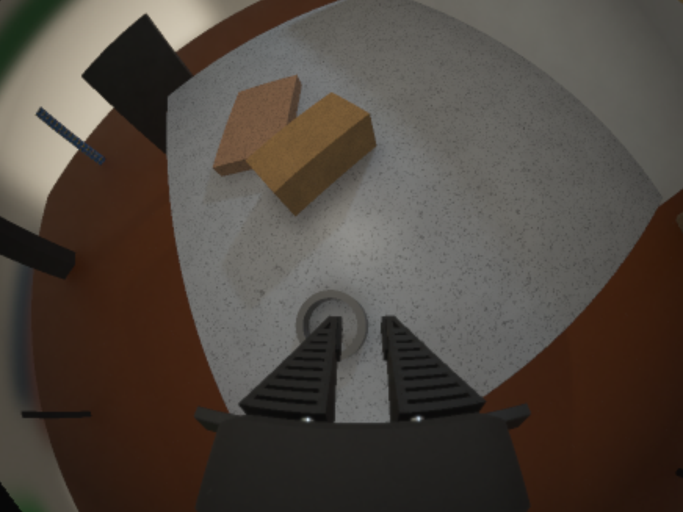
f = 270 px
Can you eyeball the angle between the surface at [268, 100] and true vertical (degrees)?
90
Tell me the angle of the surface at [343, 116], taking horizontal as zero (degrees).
0
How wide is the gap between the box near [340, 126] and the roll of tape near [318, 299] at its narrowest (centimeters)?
13.9
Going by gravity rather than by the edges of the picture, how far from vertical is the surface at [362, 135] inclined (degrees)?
0
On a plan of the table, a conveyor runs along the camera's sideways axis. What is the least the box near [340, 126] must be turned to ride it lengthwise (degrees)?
41
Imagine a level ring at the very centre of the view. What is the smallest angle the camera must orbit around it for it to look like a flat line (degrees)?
69
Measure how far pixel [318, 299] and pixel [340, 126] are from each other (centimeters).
25.6
